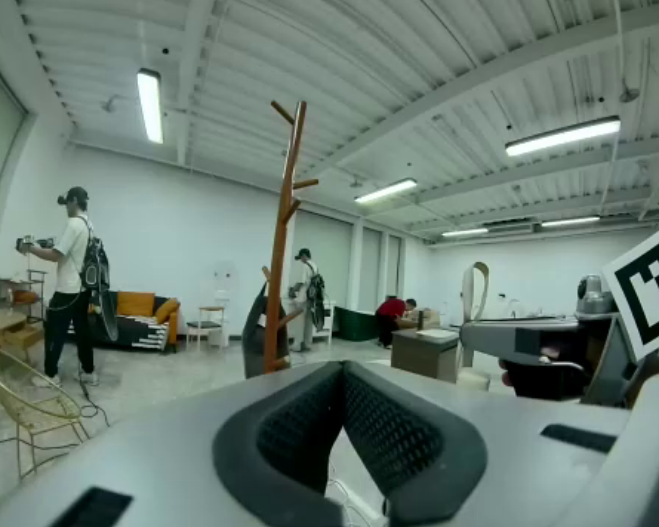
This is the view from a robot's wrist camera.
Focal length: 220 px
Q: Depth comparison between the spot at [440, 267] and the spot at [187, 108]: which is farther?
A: spot at [440, 267]
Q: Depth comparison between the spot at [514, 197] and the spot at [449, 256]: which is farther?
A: spot at [449, 256]
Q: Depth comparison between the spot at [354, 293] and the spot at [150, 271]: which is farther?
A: spot at [354, 293]
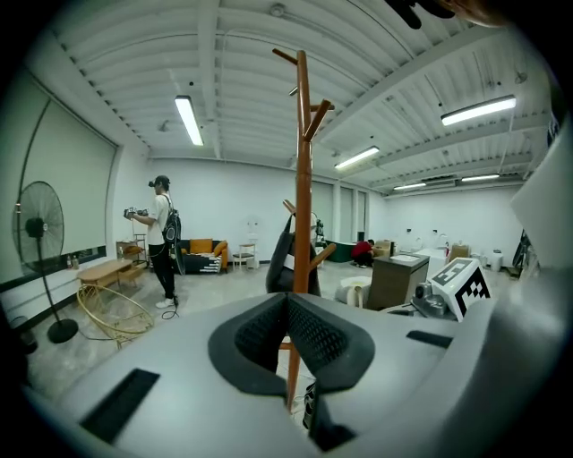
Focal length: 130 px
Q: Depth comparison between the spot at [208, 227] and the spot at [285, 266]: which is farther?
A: spot at [208, 227]
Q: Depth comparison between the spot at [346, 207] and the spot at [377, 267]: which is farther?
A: spot at [346, 207]
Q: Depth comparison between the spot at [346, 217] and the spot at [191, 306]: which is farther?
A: spot at [346, 217]
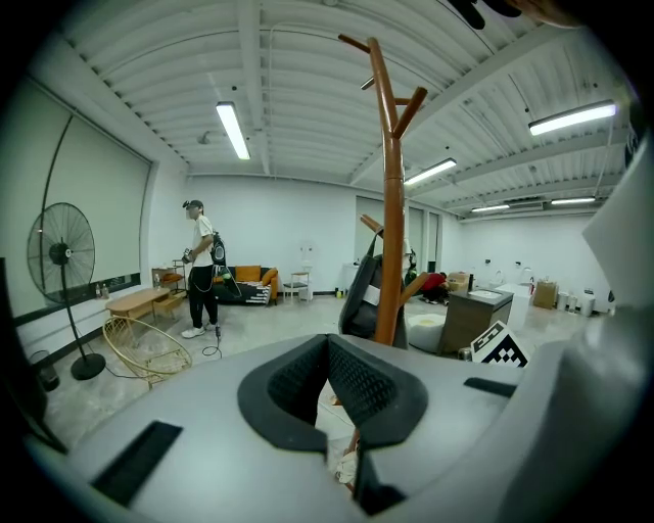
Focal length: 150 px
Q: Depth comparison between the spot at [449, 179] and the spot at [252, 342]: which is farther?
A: spot at [449, 179]
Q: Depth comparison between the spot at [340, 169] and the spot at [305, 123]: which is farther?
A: spot at [340, 169]
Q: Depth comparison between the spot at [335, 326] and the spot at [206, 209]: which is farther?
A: spot at [206, 209]
